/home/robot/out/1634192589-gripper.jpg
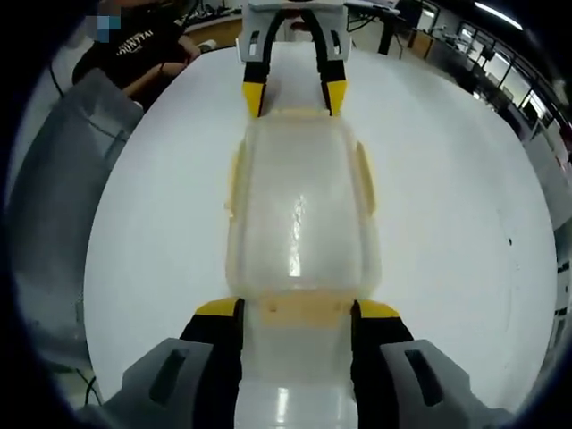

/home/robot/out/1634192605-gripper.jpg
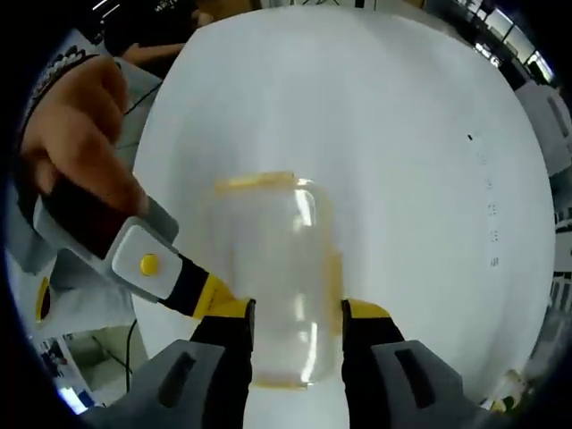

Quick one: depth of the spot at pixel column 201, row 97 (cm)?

23.8 cm

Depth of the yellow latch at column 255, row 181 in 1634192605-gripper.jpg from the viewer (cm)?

21.0 cm

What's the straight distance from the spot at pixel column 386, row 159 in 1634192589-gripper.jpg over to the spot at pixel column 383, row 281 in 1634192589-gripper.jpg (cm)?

11.9 cm

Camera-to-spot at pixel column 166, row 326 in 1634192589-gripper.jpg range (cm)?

11.1 cm

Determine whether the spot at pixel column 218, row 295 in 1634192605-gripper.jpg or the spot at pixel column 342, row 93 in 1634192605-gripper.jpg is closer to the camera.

the spot at pixel column 218, row 295 in 1634192605-gripper.jpg

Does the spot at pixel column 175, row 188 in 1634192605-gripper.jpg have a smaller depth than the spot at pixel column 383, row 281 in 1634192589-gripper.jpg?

no

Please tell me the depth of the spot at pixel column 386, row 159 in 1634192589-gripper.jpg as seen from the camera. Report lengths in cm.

16.9 cm

